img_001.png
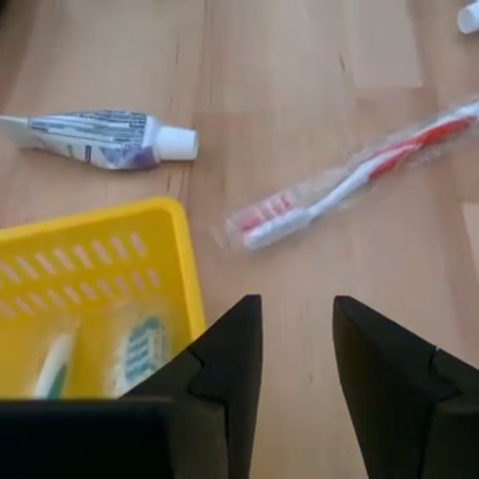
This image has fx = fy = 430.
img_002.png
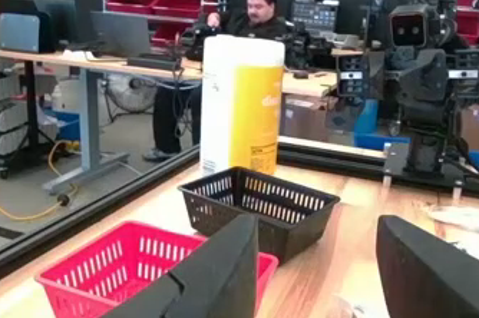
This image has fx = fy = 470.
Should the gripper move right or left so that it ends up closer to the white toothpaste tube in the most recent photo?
right
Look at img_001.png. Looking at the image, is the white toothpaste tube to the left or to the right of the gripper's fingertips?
left
